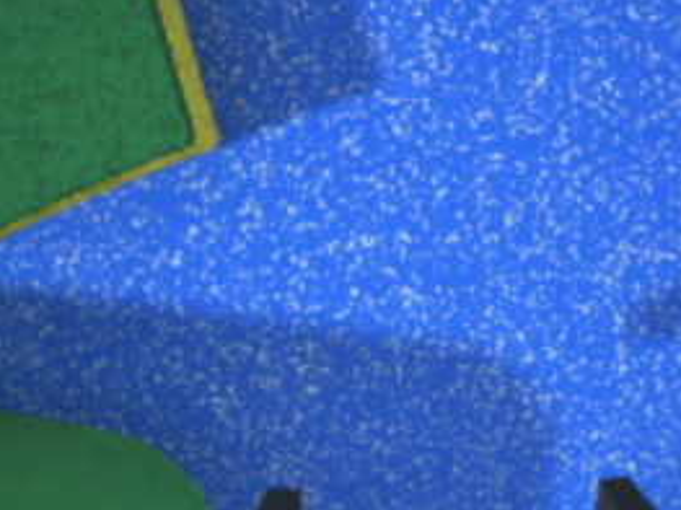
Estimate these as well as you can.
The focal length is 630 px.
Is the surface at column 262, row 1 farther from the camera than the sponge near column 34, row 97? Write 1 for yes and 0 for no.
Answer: 1
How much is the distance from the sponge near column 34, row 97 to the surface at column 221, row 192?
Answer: 2.5 in
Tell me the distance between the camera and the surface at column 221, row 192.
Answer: 7.4 in
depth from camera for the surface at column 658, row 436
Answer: 7.5 in
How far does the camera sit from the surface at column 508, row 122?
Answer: 7.1 in
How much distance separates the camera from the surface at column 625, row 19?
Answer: 6.8 in
